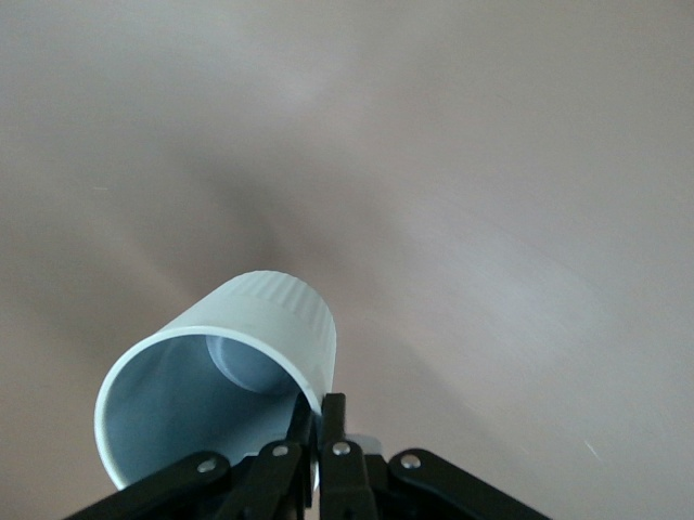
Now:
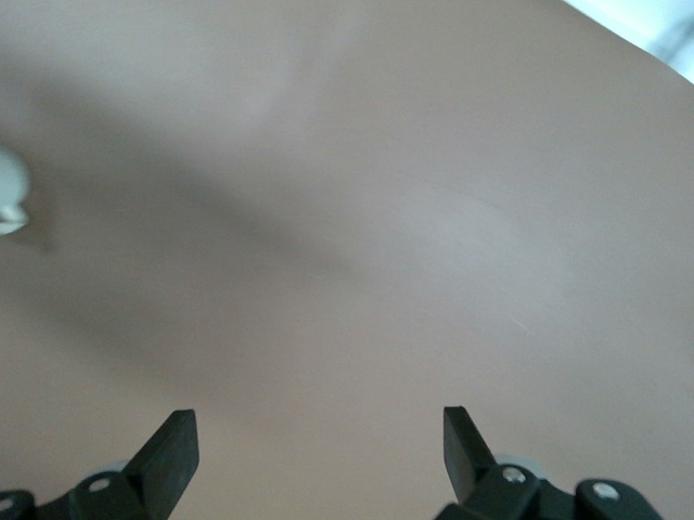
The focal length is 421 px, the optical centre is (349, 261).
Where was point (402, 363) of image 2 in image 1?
hidden
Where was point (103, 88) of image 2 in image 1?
[101, 24]
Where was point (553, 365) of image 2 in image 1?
out of view
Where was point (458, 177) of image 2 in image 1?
[548, 232]
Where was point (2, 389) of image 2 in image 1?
out of view
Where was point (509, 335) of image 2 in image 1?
[573, 463]
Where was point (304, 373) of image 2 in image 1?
hidden
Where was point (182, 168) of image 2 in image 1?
[180, 147]
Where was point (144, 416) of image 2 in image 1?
[67, 456]
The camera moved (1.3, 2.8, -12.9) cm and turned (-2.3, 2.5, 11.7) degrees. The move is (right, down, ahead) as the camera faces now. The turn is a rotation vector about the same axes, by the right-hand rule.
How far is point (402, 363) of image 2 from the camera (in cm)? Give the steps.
Same point in image 1: hidden, so can't triangulate
Depth by eye ≈ 49.5 cm
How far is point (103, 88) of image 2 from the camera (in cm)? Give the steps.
Same point in image 1: (101, 24)
Lens distortion: small
Without the rotation = (101, 24) rotated by (2.3, -2.5, -11.7) degrees = (22, 54)
Parallax in x = 22 - 103 = -81 px
Pixels from centre = 22 - 349 = -327 px
Depth = (focal length · move right - pixels from centre · move ahead) / parallax = (421 · 1.3 - (-327) · (-12.9)) / (-81) = (547.3 - 4218.3) / (-81) = -3671 / (-81) = 45.3 cm
